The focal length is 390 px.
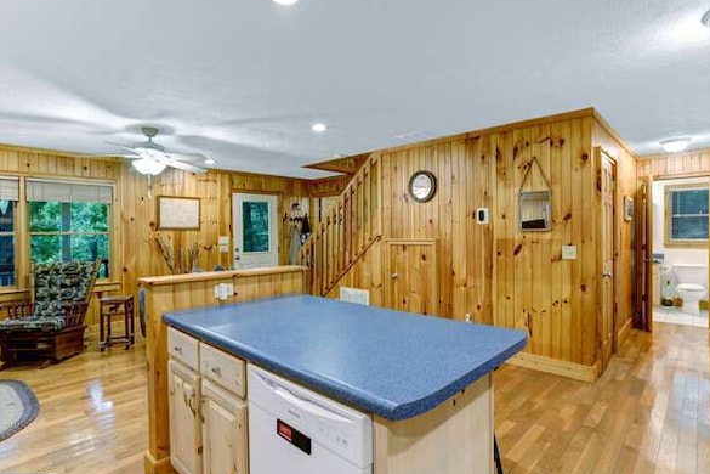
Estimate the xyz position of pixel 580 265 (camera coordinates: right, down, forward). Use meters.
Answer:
(2.06, 0.26, 3.49)

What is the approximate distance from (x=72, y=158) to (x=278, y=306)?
15.5ft

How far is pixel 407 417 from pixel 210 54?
90.6 inches

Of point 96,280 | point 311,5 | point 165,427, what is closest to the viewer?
point 311,5

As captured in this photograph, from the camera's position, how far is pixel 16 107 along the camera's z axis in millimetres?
3336

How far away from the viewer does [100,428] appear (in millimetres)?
2823

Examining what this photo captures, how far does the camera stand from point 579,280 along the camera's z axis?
138 inches

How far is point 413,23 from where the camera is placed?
6.58 feet

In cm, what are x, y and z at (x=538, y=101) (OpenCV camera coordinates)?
(150, -110, 315)

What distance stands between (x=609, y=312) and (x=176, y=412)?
4116 millimetres

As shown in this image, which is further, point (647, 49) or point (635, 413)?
point (635, 413)

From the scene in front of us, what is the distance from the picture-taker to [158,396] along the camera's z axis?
7.23 ft

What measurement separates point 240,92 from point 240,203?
4.29 meters

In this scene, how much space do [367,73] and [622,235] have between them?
3.64 metres

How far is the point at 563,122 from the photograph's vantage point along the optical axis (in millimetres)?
3568

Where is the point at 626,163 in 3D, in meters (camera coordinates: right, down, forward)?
(3.41, -0.92, 4.79)

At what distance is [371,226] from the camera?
5.24m

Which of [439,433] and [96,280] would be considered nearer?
[439,433]

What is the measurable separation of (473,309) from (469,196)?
4.08 ft

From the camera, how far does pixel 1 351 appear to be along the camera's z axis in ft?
13.7

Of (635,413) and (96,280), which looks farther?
(96,280)

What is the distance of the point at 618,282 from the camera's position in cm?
433

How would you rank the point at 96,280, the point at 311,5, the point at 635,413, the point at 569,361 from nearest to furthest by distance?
the point at 311,5, the point at 635,413, the point at 569,361, the point at 96,280
